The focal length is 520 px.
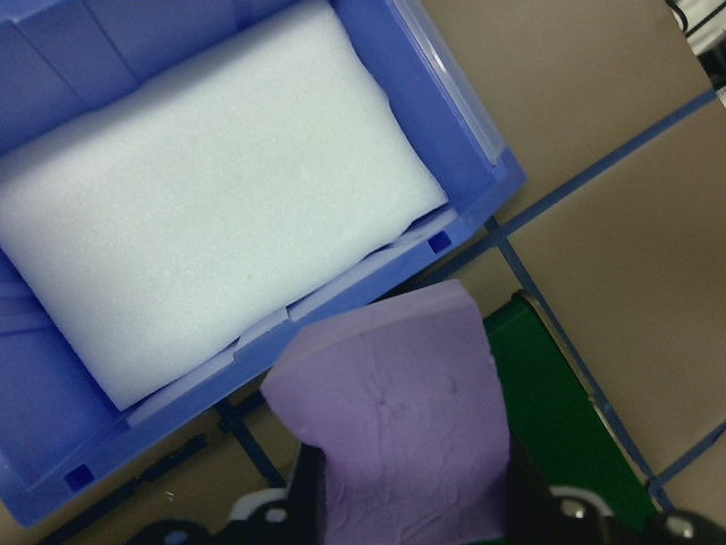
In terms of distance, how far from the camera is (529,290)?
16.13 inches

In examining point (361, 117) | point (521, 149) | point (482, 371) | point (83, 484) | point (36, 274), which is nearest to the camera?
point (482, 371)

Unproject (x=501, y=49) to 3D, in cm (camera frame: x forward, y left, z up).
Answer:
(41.2, -10.6, 17.6)

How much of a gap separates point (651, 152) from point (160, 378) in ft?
1.354

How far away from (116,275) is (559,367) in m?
0.286

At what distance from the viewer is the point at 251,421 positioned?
0.370 metres

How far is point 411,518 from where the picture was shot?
0.441 ft

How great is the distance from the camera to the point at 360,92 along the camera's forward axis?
0.361m

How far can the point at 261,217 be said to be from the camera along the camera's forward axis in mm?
346

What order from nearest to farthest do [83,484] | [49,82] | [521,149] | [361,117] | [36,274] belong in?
[83,484] < [49,82] < [36,274] < [361,117] < [521,149]

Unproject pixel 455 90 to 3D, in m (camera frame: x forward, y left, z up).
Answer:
(0.337, -0.057, 0.117)

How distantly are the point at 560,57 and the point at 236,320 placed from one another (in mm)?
325

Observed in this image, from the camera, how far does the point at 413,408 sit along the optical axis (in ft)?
0.439

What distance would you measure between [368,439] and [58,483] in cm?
16.4

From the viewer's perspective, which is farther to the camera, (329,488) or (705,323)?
(705,323)

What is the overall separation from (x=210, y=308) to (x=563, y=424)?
0.782 ft

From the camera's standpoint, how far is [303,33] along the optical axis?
1.164ft

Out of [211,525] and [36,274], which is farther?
[211,525]

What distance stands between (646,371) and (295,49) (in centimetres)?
36.5

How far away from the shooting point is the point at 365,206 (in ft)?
1.177

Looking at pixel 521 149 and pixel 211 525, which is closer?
pixel 211 525

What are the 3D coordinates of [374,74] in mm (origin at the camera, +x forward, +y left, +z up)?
(366, -5, 139)

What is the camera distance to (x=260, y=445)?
1.215ft
